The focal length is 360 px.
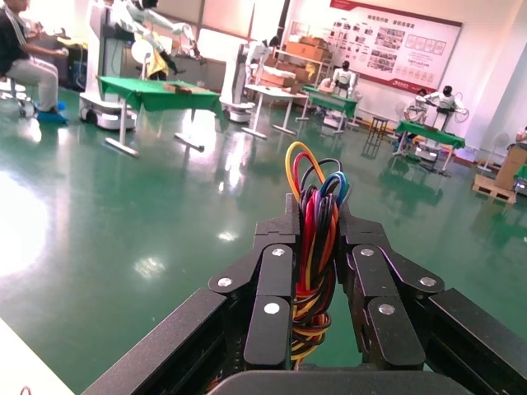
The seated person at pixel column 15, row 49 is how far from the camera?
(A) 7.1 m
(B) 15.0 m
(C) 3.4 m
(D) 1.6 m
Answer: C
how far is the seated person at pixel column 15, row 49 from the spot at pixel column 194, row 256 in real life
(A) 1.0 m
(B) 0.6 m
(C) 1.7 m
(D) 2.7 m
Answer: D
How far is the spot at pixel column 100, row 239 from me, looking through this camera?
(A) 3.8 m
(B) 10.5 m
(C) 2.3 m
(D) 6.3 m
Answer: C
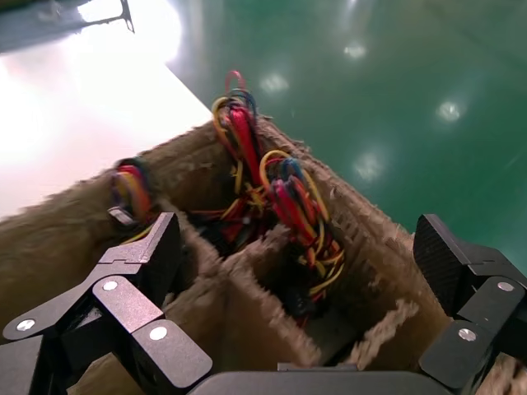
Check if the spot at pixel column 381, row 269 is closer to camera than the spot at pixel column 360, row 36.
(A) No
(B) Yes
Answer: B
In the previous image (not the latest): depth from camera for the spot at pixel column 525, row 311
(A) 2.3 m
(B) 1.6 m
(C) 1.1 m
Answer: A
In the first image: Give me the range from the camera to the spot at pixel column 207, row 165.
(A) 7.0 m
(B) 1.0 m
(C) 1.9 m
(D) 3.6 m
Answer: D
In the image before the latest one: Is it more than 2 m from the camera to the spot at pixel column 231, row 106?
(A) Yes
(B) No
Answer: A
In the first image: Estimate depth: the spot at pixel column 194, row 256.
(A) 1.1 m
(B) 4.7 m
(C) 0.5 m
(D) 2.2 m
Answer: D
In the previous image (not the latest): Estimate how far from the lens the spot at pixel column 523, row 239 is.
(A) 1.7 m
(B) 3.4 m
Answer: B
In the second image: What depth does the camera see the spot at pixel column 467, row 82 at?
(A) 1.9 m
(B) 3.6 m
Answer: A
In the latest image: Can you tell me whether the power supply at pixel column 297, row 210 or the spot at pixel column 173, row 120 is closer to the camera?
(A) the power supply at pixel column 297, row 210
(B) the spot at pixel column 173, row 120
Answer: A
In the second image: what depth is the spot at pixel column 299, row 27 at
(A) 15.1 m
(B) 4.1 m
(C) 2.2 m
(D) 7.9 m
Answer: C
